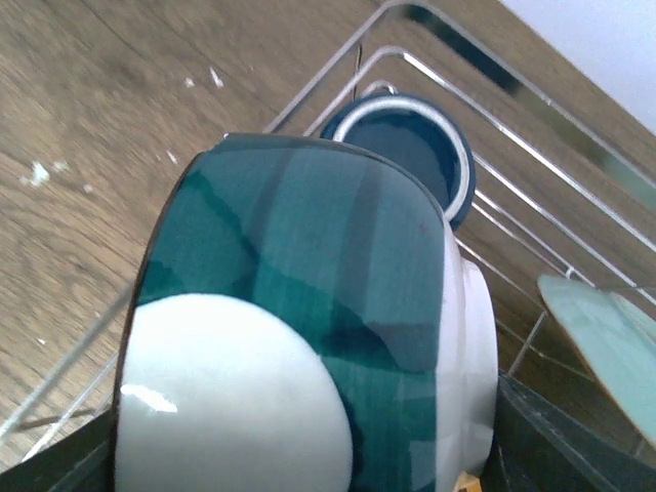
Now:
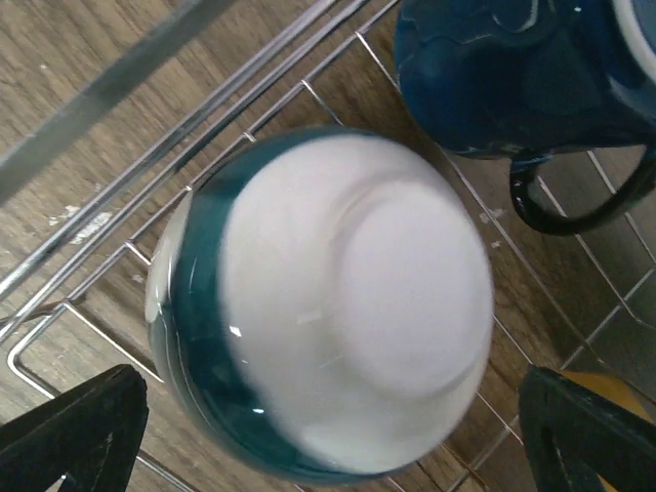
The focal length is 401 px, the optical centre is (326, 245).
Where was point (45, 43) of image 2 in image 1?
[97, 301]
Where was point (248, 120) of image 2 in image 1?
hidden
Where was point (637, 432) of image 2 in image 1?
on the gripper
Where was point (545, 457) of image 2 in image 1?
on the gripper
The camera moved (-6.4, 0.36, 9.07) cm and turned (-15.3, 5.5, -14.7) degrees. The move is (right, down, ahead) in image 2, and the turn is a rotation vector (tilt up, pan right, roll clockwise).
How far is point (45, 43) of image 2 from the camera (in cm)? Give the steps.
Same point in image 1: (97, 301)
Lens distortion: small
With the camera's turn undone = (97, 301) rotated by (15.3, -5.5, 14.7) degrees = (45, 124)
Shift in y = 124 - 43 = 81 px
Pixels from centre = 124 - 245 = -121 px
Depth = (focal length · move down - pixels from centre · move ahead) / shift = (401 · 0.36 - (-121) · 9.07) / 81 = (144.36 - (-1097.47)) / 81 = 1241.83 / 81 = 15.3 cm
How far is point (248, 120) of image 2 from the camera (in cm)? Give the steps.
Same point in image 1: hidden, so can't triangulate
Depth by eye ≈ 17.4 cm
